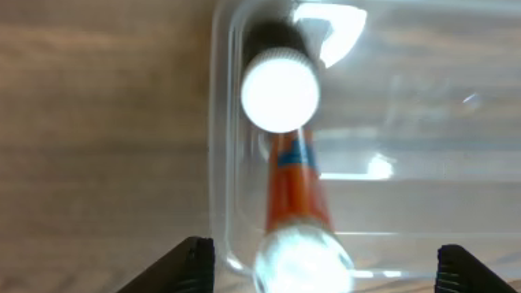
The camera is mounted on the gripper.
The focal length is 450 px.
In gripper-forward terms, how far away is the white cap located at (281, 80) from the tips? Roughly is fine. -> 8 cm
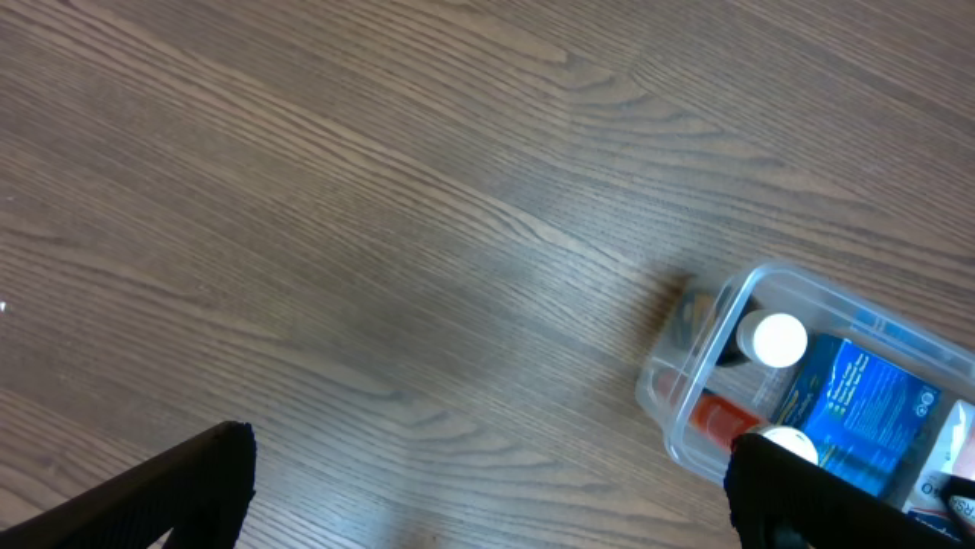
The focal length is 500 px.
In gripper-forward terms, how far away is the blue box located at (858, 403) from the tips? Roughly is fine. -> 20 cm
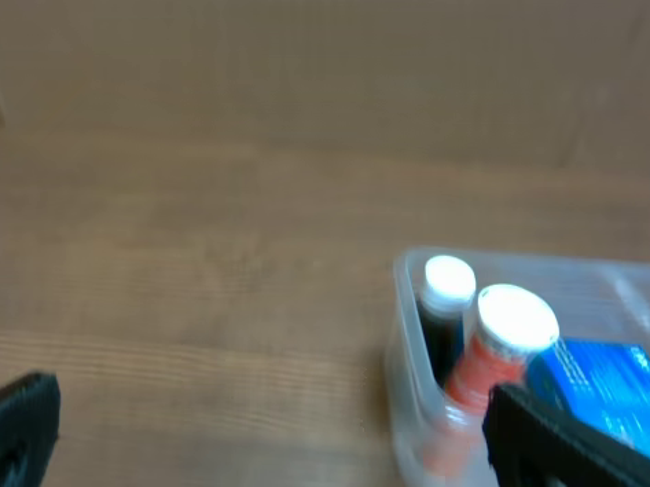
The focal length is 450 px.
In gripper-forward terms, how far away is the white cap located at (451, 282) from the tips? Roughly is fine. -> 15 cm
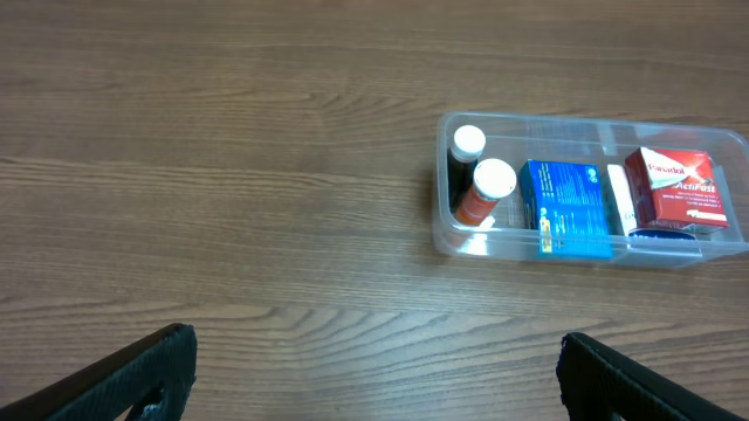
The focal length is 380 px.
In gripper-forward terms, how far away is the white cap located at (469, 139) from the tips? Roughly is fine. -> 27 cm
